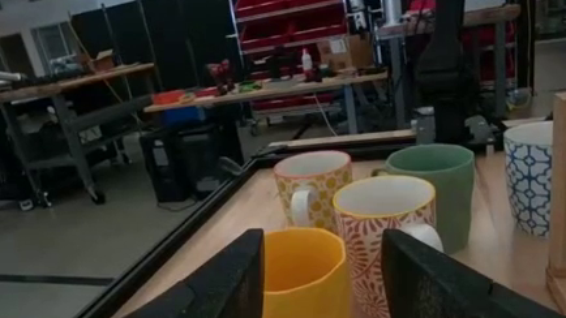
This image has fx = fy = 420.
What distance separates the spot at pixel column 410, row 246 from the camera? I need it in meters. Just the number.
0.091
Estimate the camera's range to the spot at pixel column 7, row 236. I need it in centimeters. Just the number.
372.3
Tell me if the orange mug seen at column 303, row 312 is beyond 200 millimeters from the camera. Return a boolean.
True
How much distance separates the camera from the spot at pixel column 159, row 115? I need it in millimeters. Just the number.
3688
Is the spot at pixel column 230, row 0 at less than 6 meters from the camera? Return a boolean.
True
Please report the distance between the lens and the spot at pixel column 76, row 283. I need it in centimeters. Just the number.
269.3
